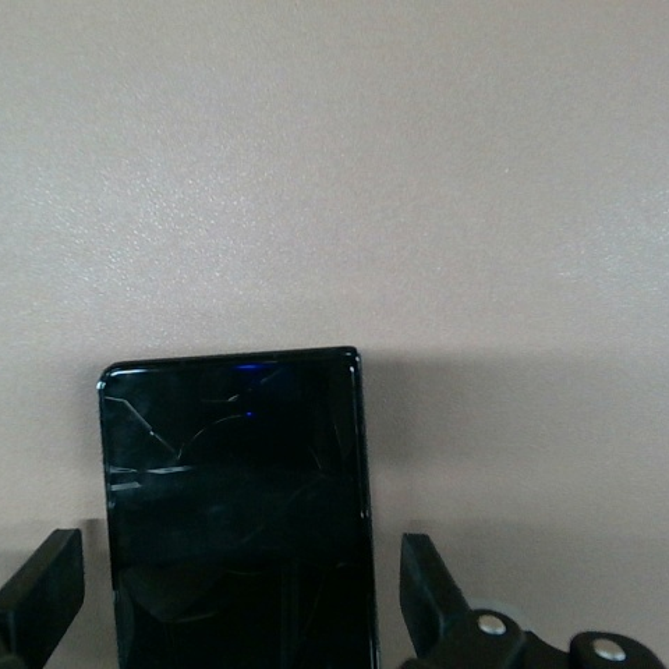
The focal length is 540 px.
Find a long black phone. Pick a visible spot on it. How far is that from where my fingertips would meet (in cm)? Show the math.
Where the fingertips would meet: at (243, 544), depth ≈ 16.4 cm
Long black phone: at (234, 453), depth ≈ 13.9 cm
Forward = object depth - fingertip depth = 13.9 - 16.4 = -2.5 cm
Right of the fingertips ≈ -0.1 cm
Down from the fingertips ≈ -3.3 cm
Total distance = √(forward² + right² + down²) = √((-2.5)² + (-0.1)² + (-3.3)²) = 4.1 cm
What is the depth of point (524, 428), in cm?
16.1
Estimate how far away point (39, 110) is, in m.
0.152
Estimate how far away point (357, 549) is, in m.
0.140
